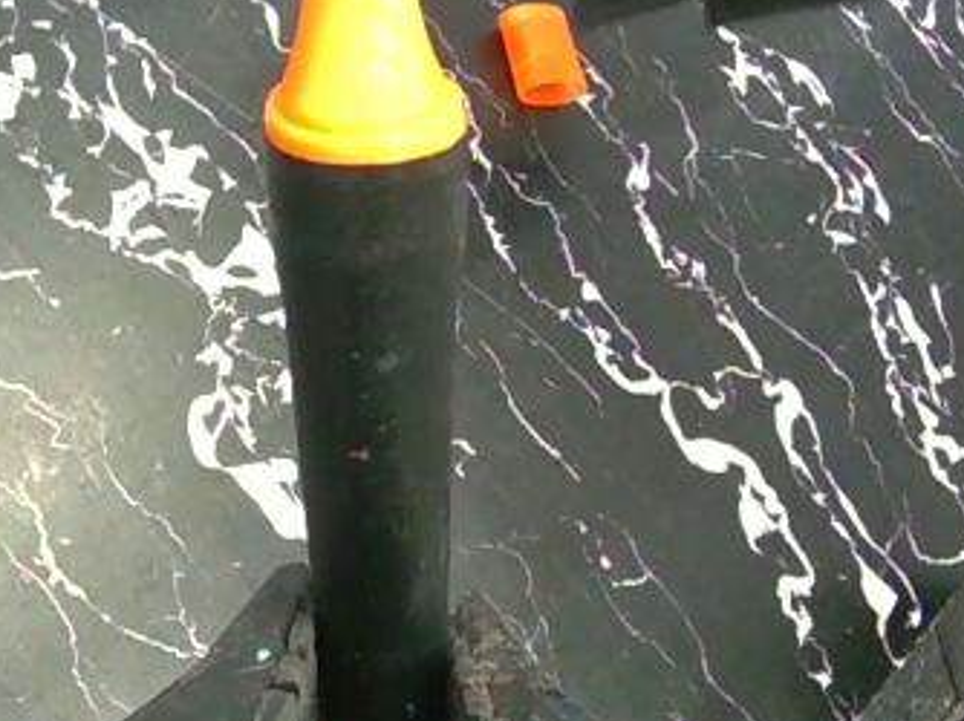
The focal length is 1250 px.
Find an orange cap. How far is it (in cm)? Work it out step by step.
Location: (546, 67)
Endpoints: (525, 4), (559, 105)
Size in pixels = √((559 − 525)² + (105 − 4)²) = 107 px
Actual size ≈ 3.7 cm
Depth = focal length × actual size ÷ size in pixels = 1250 × 3.7 ÷ 107 = 43.2 cm
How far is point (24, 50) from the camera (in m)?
0.347
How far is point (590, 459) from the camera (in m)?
0.406
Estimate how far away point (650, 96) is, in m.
0.467
